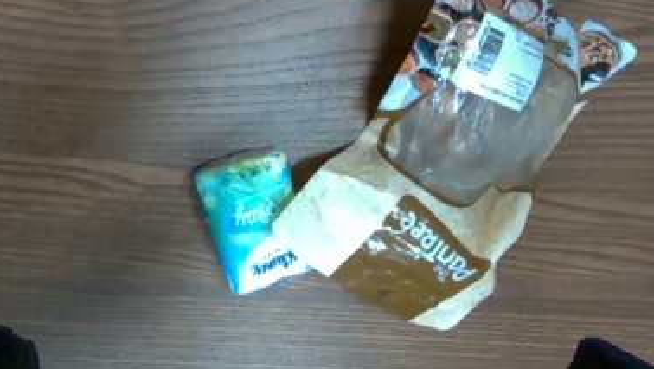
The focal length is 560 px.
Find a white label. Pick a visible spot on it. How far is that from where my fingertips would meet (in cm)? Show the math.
Where the fingertips would meet: pixel (292, 362), depth ≈ 9.5 cm
White label: pixel (495, 73), depth ≈ 29.5 cm
Ahead = object depth - fingertip depth = 29.5 - 9.5 = 20.0 cm
Right of the fingertips ≈ 10.5 cm
Down from the fingertips ≈ -8.1 cm
Total distance = sqrt(ahead^2 + right^2 + down^2) = sqrt(20.0^2 + 10.5^2 + (-8.1)^2) = 24.0 cm
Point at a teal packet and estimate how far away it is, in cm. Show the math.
Position in the image: (246, 187)
Edges: (235, 154), (277, 279)
Apparent span = sqrt((277 - 235)^2 + (279 - 154)^2) = 132 px
Physical span ≈ 7.5 cm
Distance from the camera = focal length * physical span / apparent span = 560 * 7.5 / 132 = 31.8 cm
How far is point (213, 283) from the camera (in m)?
0.343
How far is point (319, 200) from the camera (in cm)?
30.4
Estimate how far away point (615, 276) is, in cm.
39.3
